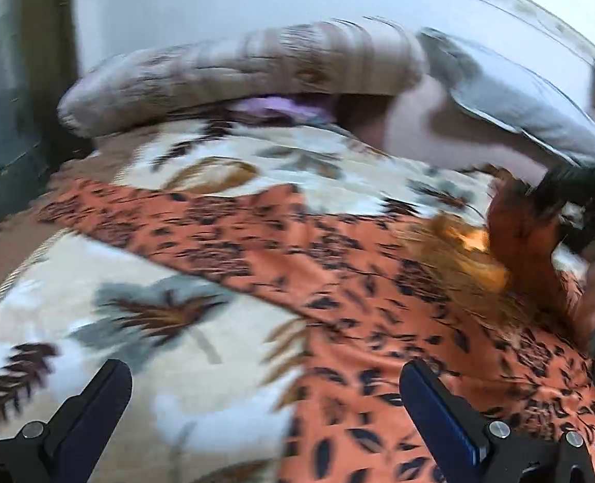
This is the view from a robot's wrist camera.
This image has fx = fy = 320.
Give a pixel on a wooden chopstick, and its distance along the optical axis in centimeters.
no wooden chopstick in this image
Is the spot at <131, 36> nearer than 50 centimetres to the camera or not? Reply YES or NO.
NO
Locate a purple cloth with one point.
<285, 104>
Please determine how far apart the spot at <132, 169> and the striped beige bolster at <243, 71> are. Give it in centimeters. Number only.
26.3
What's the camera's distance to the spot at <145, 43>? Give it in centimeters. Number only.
81.4
